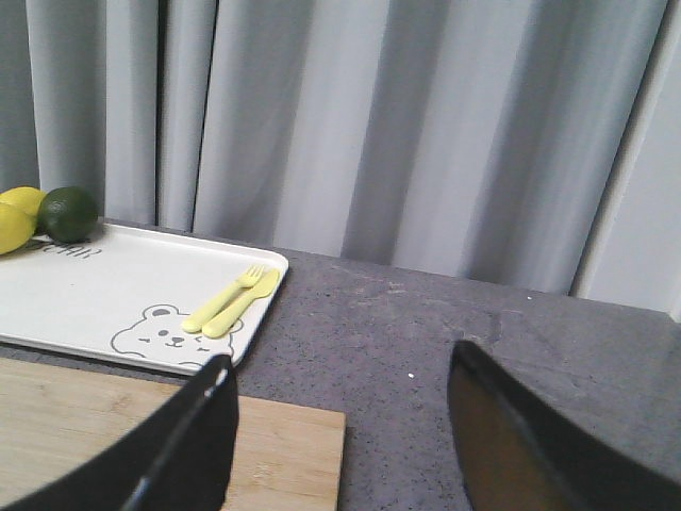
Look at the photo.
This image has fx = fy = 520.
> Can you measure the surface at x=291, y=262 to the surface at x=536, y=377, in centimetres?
Approx. 33.8 centimetres
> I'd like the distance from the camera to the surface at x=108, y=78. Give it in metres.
Approx. 0.701 metres
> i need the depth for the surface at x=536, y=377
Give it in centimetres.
Approx. 53.9 centimetres
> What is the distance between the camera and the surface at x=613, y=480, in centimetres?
Approx. 6.4 centimetres
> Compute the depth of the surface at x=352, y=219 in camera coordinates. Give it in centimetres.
Approx. 74.8 centimetres
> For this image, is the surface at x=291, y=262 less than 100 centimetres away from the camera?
Yes
